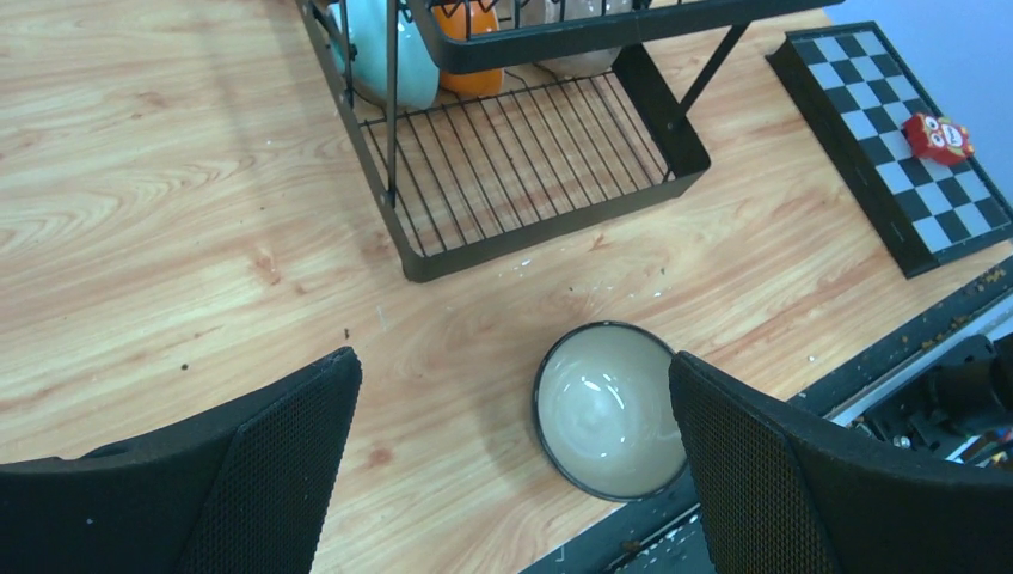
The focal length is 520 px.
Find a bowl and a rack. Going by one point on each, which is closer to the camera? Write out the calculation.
Bowl: pixel (606, 427), depth ~ 40.6 cm
Rack: pixel (501, 170), depth ~ 48.4 cm
Comparison: 40.6 < 48.4
Closer to the camera: bowl
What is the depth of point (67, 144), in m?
0.397
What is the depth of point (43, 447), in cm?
32.4
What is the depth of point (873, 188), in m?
0.562
